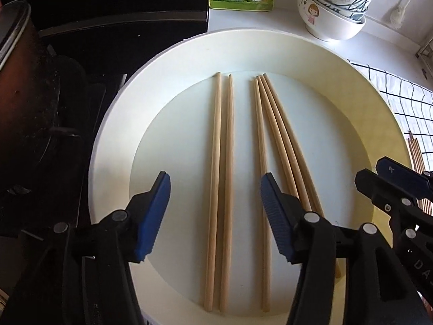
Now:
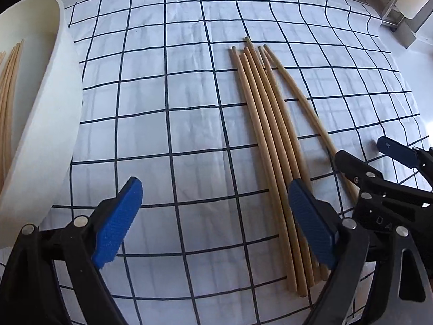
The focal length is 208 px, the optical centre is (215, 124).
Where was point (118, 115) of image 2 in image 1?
hidden
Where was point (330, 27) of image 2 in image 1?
[431, 120]
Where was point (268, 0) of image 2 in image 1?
[411, 99]
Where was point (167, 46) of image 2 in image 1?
hidden
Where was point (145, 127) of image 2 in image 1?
hidden
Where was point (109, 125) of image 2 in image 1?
hidden
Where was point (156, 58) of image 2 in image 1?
hidden
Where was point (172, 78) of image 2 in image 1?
hidden
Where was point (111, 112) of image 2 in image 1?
hidden
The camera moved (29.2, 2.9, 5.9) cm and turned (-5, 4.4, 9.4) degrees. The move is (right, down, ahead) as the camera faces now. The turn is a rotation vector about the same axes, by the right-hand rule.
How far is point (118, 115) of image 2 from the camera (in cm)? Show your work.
Match in image 1: hidden, so can't triangulate
Estimated depth: about 16.9 cm
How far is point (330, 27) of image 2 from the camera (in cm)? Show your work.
Match in image 1: (431, 120)
Lens distortion: too large to triangulate
Estimated depth: about 24.8 cm
